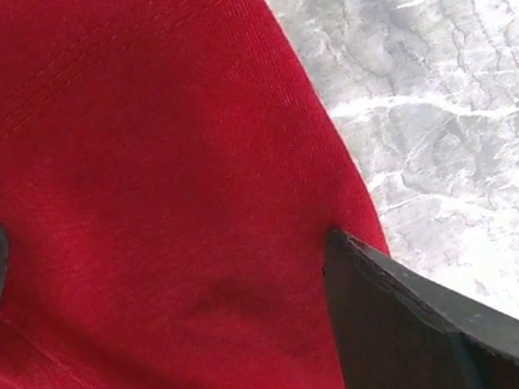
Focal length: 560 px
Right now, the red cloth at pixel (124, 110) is 4 centimetres from the gripper tips.
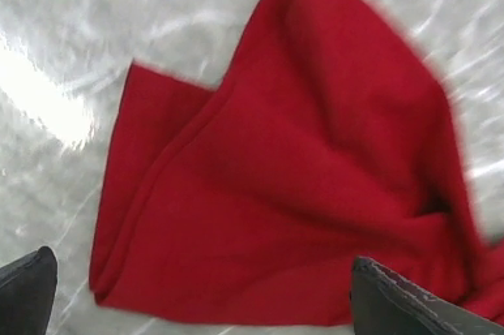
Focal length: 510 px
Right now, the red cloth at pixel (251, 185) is 14 centimetres from the gripper tips.
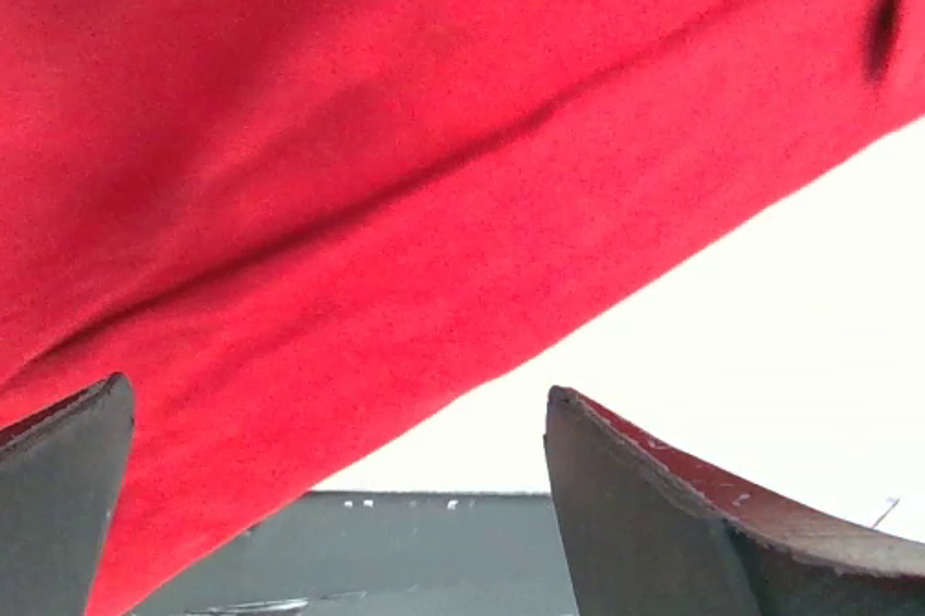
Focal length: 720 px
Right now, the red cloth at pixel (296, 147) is 9 centimetres from the gripper tips.
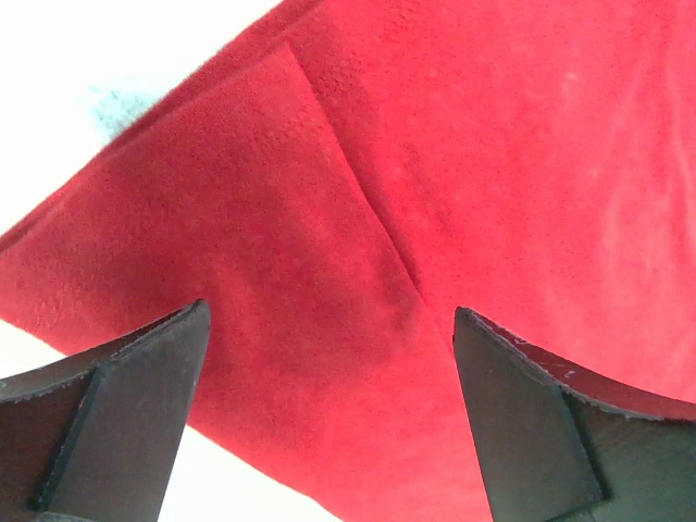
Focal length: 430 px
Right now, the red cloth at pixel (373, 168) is 6 centimetres from the gripper tips.
